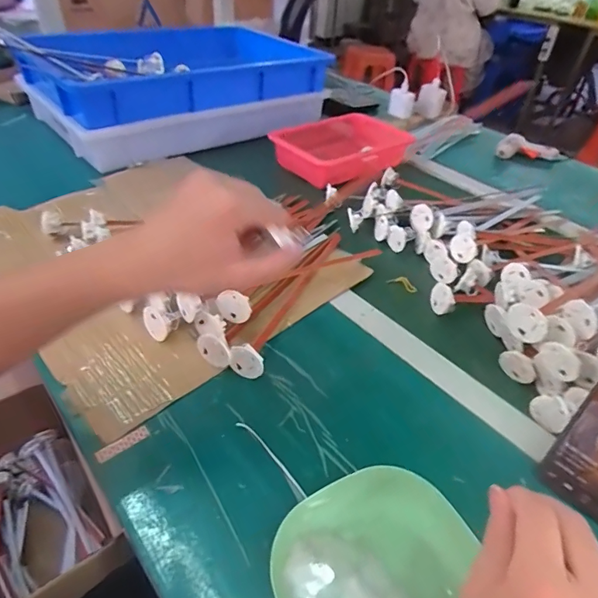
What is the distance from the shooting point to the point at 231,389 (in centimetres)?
43.4

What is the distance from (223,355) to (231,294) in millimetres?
63

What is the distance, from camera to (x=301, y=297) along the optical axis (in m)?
0.529

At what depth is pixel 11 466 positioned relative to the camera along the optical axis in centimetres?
93.1

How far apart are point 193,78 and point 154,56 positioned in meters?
0.270

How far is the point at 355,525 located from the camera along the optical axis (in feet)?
1.105

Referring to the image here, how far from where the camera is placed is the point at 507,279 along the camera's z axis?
54.7 centimetres

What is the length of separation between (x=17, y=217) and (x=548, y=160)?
0.990 meters

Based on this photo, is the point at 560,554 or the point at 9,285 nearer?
the point at 560,554

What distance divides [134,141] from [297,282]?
1.274ft

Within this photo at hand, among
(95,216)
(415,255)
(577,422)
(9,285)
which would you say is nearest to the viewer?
(9,285)

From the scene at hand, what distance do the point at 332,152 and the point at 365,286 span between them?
417 mm

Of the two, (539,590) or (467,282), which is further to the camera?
(467,282)

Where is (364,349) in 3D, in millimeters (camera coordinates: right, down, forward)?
(70, 54, 469)

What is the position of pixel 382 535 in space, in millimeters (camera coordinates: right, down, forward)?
(62, 177, 333)

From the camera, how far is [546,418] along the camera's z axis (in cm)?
43.0

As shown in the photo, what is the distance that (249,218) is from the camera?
0.317 m

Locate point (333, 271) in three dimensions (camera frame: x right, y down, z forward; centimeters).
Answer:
(4.5, -3.6, 56.3)

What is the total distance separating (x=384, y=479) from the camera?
13.71 inches

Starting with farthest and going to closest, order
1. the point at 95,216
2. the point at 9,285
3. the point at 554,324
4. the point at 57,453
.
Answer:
1. the point at 57,453
2. the point at 95,216
3. the point at 554,324
4. the point at 9,285

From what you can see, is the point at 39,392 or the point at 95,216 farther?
the point at 39,392

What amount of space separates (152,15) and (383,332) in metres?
1.164

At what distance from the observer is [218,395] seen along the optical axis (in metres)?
0.427
